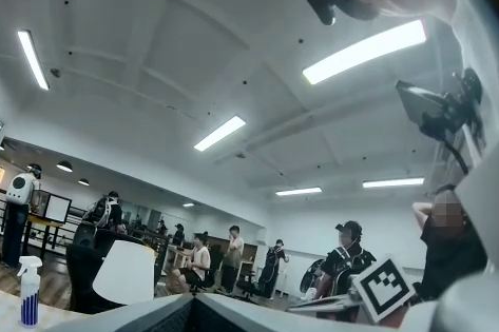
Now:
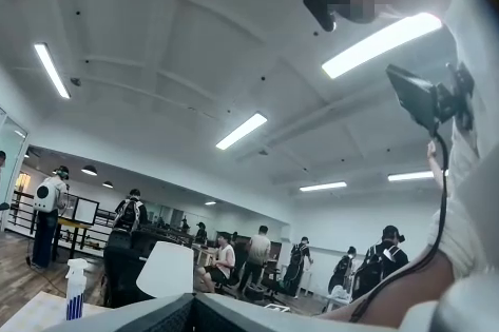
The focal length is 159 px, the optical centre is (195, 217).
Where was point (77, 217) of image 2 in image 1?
[48, 215]
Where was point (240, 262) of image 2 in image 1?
[215, 264]
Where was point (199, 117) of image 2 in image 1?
[180, 117]
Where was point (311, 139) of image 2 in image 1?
[289, 145]
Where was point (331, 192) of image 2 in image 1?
[307, 197]
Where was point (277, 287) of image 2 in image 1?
[253, 289]
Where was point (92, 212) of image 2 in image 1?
[64, 210]
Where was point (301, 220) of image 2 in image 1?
[276, 224]
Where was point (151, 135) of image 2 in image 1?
[130, 133]
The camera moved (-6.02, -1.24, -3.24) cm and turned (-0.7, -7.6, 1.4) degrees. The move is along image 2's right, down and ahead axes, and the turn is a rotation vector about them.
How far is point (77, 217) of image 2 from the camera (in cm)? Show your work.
Match in image 1: (48, 215)
Lens distortion: too large to triangulate
Depth by eye ~ 241.9 cm
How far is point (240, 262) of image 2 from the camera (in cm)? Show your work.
Match in image 1: (215, 264)
Lens distortion: small
Corrected for the turn = (215, 264) rotated by (0.7, 7.6, -1.4) degrees = (238, 262)
Parallax in x = 238 - 240 = -2 px, too small to triangulate
Depth by eye ~ 285.6 cm
